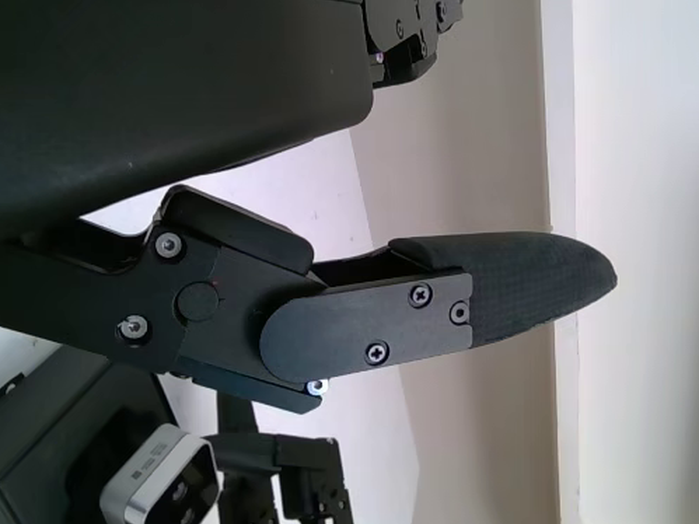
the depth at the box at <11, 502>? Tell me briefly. Seen from the camera, the box at <11, 502> lies at a depth of 7 in.
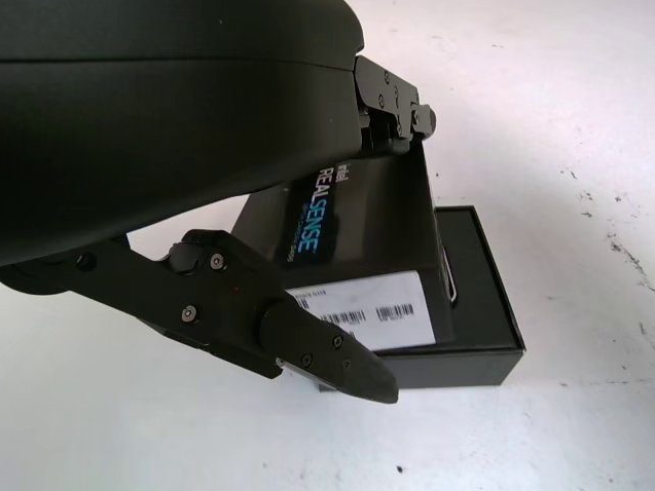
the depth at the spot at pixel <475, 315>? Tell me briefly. Seen from the camera, the spot at pixel <475, 315> lies at a depth of 7 in.
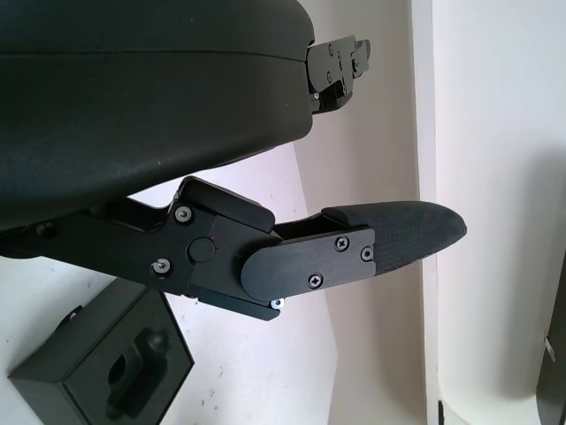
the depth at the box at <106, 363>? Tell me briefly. Seen from the camera, the box at <106, 363> lies at a depth of 7 in.
